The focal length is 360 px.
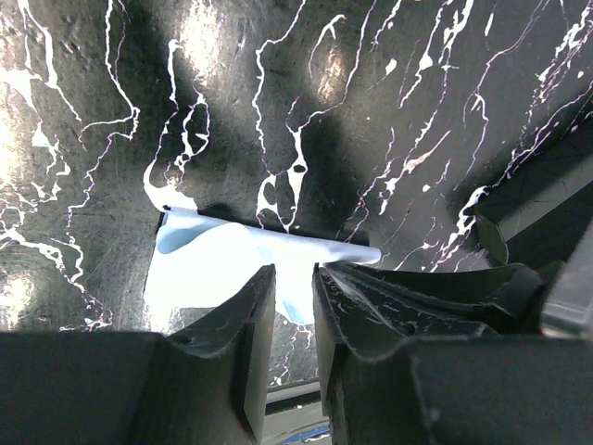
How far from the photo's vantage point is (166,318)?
0.207 meters

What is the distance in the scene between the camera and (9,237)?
5.72 inches

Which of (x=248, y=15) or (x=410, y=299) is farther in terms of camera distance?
(x=410, y=299)

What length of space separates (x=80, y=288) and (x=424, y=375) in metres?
0.181

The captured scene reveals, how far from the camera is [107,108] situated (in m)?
0.133

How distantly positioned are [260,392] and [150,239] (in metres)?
0.100

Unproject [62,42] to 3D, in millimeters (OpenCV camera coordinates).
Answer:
(-77, -60, 117)

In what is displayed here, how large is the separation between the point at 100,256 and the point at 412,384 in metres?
0.166

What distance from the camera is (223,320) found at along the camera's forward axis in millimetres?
88

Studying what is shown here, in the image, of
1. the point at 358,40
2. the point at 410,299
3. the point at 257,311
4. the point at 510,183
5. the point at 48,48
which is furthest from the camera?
the point at 510,183

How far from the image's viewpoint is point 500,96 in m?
0.216

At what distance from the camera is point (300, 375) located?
311mm

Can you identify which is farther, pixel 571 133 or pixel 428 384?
pixel 571 133

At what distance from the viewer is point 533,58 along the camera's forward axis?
0.209 metres

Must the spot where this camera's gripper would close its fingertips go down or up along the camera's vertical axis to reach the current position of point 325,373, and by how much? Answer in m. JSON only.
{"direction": "down", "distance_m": 0.022}

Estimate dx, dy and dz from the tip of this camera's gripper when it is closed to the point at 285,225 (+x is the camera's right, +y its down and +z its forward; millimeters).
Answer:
(-5, -19, 55)

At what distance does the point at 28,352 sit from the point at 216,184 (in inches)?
5.60

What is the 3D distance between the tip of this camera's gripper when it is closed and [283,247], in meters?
0.059

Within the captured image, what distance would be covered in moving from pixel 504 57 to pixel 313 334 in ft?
0.727

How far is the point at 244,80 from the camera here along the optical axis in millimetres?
148

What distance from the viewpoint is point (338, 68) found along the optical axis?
0.162 m

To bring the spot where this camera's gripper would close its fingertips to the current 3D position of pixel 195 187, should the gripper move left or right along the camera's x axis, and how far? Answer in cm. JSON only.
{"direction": "left", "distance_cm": 4.5}

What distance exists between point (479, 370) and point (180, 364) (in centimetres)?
3.2

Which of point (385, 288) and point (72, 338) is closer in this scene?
point (72, 338)

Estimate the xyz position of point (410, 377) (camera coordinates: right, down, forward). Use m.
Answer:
(0.012, 0.016, 0.039)

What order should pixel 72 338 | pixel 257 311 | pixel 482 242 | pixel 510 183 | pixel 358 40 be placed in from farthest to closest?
pixel 482 242 → pixel 510 183 → pixel 358 40 → pixel 257 311 → pixel 72 338

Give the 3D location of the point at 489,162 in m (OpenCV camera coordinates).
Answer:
(0.133, -0.044, 0.248)
